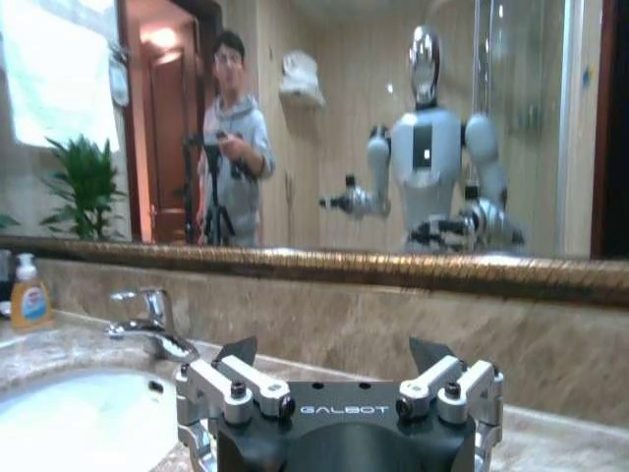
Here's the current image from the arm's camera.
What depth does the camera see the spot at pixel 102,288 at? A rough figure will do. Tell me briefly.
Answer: The distance between the lens and the spot at pixel 102,288 is 91 cm.
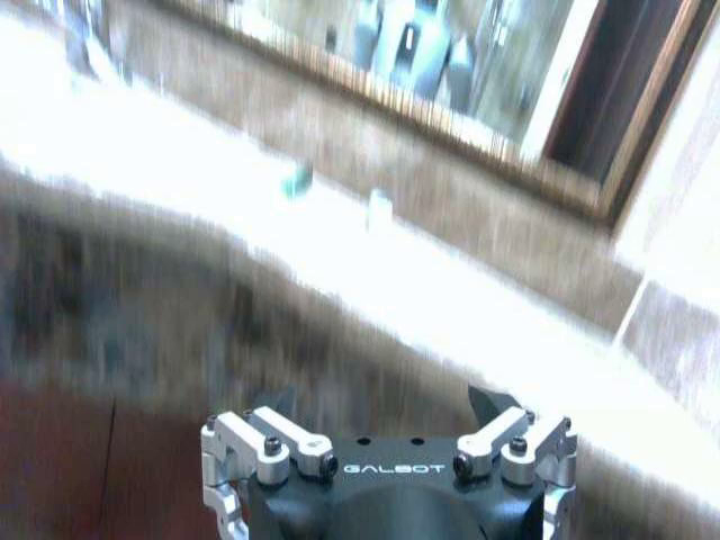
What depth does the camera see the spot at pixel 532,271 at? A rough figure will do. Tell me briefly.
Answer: The distance between the lens and the spot at pixel 532,271 is 65 cm.
